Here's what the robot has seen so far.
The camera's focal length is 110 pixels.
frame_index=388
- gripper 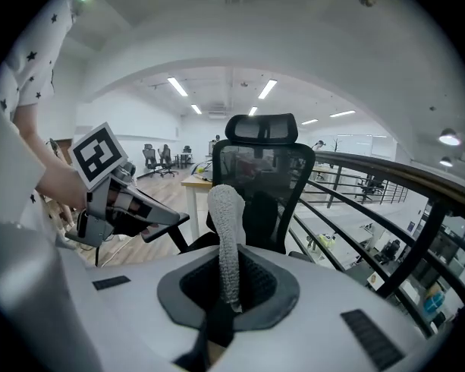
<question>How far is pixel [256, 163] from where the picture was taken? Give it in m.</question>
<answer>0.5</answer>
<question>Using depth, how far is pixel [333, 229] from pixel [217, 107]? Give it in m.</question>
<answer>5.8</answer>
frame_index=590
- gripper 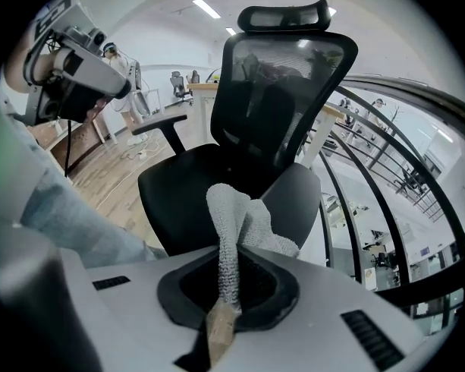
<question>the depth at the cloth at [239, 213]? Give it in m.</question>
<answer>0.1</answer>
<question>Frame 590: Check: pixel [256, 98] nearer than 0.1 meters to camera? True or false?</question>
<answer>false</answer>
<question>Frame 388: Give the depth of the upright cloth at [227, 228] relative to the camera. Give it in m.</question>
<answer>0.1</answer>
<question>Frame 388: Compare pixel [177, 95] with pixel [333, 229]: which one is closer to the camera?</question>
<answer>pixel [333, 229]</answer>
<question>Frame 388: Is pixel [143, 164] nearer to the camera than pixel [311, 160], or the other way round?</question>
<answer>pixel [311, 160]</answer>
